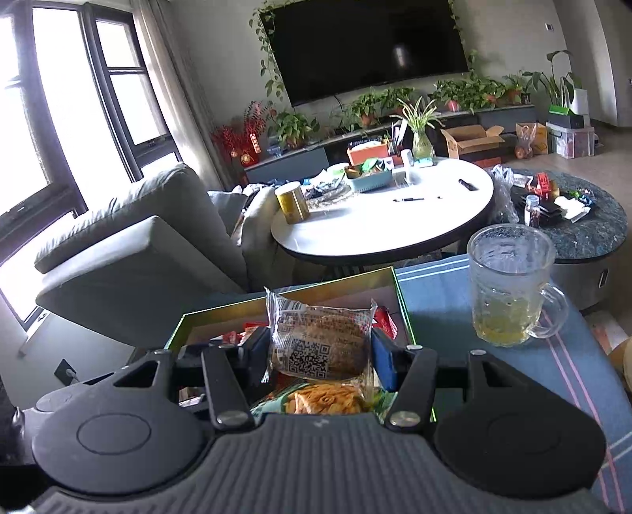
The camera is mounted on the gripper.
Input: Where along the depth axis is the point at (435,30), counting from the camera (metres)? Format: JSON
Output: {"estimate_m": 1.72}
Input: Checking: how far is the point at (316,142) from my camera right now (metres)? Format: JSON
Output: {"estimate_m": 2.20}
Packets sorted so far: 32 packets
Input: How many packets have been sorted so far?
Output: 32 packets
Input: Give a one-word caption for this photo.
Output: Snacks
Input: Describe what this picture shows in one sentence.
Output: A black gripper reaches toward a clear wrapped package in an open box of packets, with a glass mug beside it and a living room with a sofa, round tables, plants and a wall-mounted TV behind.
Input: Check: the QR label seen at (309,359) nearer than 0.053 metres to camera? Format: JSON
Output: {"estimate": false}
